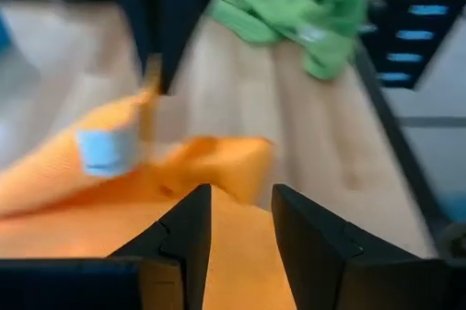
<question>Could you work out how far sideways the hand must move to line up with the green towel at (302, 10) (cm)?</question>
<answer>9 cm right</answer>
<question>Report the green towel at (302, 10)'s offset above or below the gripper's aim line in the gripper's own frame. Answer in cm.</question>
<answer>9 cm up</answer>
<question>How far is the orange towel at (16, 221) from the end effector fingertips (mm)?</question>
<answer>187 mm</answer>
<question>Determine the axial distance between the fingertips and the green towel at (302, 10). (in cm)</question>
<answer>29 cm</answer>
